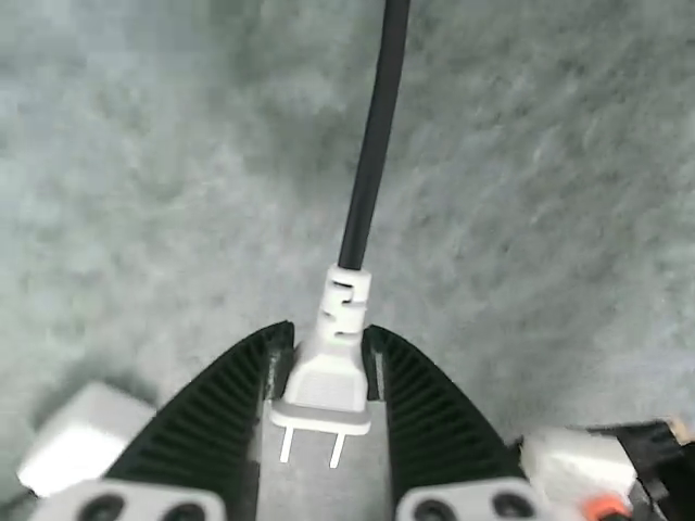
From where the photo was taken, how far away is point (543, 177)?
0.470 ft

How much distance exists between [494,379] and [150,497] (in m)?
0.16

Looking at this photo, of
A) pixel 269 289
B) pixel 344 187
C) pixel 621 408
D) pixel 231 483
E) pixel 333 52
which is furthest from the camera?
pixel 621 408

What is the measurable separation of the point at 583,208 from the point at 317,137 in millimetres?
84

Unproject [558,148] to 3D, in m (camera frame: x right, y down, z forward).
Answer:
(0.060, -0.030, 0.137)

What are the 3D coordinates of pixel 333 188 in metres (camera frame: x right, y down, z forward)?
(-0.003, -0.019, 0.142)

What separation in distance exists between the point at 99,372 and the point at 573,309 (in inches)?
7.08

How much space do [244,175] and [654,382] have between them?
0.19m

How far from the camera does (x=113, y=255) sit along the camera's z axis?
0.507ft

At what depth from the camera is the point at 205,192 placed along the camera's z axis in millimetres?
142

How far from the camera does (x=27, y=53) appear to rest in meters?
0.12

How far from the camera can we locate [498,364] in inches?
7.79

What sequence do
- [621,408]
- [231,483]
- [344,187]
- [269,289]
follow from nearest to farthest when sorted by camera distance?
[231,483], [344,187], [269,289], [621,408]

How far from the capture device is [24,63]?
117mm

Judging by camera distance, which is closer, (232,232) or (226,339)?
(232,232)

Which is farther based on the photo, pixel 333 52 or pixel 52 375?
pixel 52 375

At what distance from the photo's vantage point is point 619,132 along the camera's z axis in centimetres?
13.5

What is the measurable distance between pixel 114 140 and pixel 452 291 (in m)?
0.11

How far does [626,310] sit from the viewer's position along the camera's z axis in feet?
0.59

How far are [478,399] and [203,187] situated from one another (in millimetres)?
147

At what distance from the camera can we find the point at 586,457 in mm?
200

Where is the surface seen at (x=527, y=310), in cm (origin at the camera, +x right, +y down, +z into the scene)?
(6.7, 2.0, 17.9)

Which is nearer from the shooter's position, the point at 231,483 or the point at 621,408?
the point at 231,483
